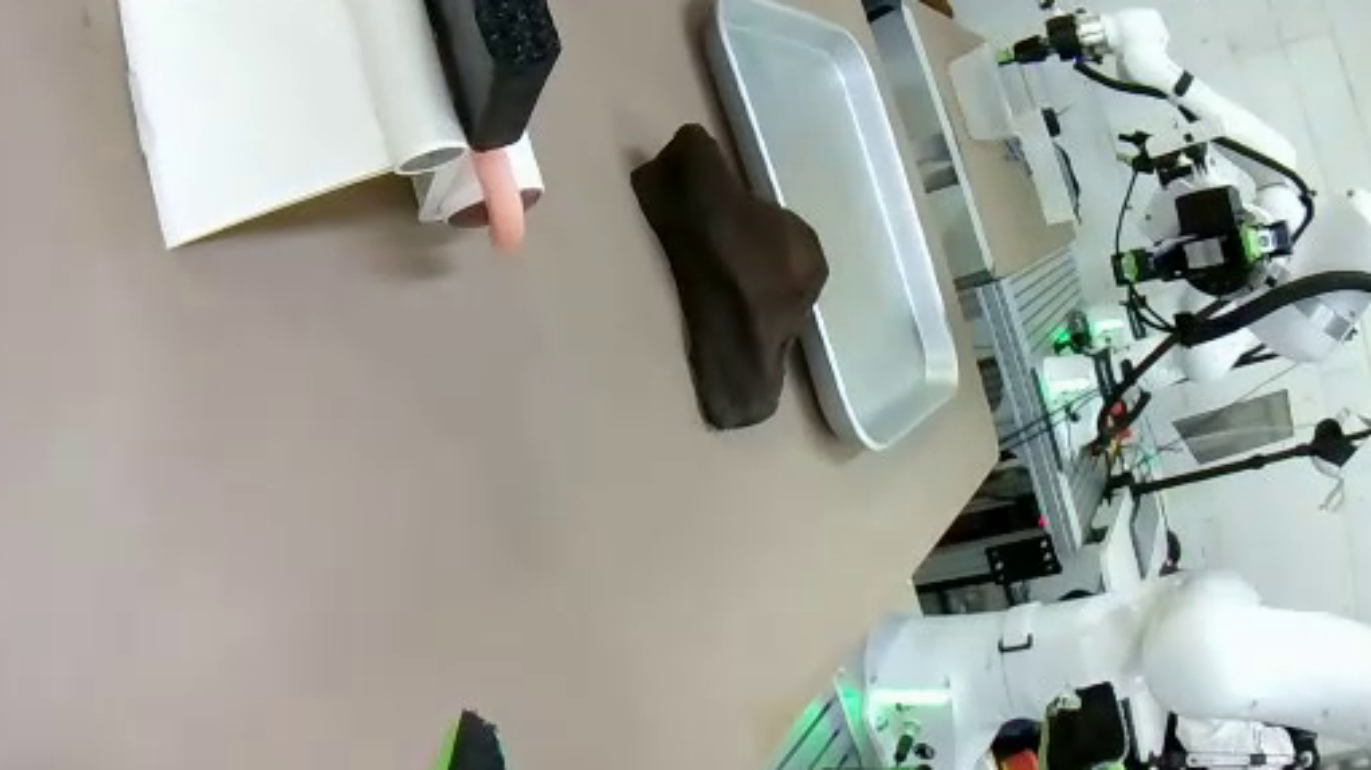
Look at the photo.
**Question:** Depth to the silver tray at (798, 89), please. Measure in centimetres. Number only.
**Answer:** 79

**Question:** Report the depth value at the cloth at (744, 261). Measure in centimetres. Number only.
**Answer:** 56

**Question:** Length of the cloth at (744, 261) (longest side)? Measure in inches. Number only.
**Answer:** 6

